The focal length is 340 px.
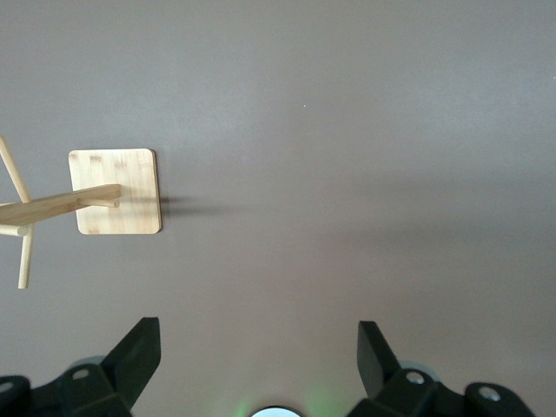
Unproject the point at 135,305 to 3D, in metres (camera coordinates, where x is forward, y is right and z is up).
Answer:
(0.684, -0.295, -0.190)

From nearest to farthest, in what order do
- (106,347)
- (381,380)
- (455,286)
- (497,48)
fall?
1. (381,380)
2. (497,48)
3. (455,286)
4. (106,347)

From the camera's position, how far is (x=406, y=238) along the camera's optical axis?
0.633 meters

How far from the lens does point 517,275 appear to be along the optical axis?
63.8cm

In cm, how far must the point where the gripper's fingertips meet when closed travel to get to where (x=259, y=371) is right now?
60.2

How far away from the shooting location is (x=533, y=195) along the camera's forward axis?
1.995 ft

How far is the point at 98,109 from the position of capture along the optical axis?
611mm

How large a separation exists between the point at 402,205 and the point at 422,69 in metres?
0.238

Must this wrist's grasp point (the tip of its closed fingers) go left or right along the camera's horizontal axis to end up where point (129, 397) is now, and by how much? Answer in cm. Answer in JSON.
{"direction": "left", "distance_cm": 4.7}

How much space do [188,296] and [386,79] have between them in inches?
21.73

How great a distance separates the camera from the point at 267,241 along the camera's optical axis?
64.6 centimetres

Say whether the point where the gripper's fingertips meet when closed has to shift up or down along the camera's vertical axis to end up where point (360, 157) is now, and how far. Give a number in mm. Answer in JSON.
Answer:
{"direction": "up", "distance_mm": 161}

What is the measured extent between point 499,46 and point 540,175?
0.786 feet

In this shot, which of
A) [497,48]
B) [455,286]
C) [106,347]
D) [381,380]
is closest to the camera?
[381,380]

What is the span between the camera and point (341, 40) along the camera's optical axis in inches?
22.50

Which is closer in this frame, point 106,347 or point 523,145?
point 523,145

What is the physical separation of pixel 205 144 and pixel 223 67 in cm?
13.9

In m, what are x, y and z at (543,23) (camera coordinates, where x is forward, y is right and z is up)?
(0.554, 0.434, 0.313)

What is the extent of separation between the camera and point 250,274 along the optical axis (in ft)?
2.167

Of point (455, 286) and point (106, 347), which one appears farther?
point (106, 347)

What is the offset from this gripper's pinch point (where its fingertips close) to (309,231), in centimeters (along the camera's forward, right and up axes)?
(47.4, 6.5, 2.6)

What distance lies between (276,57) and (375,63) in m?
0.171

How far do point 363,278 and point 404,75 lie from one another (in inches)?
14.81

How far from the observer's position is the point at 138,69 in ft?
1.951

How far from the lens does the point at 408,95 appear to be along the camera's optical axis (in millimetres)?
584

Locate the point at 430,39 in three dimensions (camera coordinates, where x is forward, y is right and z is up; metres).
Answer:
(0.566, 0.254, 0.293)

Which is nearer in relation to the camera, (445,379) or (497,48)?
(497,48)
